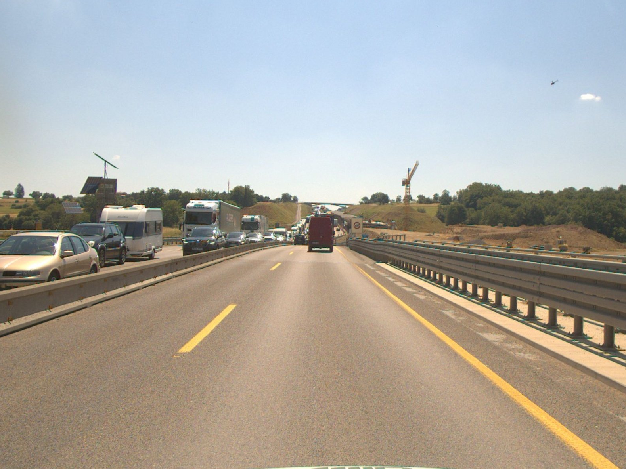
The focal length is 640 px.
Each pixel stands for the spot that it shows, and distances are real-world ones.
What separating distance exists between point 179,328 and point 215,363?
289 cm

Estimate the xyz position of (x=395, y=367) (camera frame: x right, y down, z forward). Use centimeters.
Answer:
(95, 147, 740)

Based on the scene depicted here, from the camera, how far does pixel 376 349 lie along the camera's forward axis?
8.42 meters

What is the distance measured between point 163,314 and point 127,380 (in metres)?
5.30

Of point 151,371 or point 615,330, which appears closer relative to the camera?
point 151,371

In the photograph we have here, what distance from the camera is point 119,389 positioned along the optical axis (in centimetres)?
625

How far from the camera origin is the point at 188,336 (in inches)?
373

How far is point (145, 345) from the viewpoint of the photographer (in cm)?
863

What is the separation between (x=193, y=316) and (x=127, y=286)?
14.8 feet

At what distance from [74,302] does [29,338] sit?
2952 millimetres

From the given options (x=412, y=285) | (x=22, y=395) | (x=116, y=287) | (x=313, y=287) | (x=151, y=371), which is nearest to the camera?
(x=22, y=395)

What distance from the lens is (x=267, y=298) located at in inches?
585

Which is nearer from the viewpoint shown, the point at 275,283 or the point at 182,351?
the point at 182,351

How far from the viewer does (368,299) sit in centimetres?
1478

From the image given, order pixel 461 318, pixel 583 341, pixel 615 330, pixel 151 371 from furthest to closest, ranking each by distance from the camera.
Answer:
pixel 461 318 → pixel 615 330 → pixel 583 341 → pixel 151 371

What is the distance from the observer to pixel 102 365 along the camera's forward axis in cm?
731

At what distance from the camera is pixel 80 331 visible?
32.4 feet

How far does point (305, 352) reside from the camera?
8166mm

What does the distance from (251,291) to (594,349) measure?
972cm

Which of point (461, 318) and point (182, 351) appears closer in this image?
point (182, 351)

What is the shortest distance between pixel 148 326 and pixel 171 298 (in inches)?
177

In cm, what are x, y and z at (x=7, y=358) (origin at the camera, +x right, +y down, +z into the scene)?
(-364, 141, 773)

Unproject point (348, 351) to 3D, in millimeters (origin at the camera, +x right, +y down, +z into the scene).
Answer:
(454, 1444, 8241)
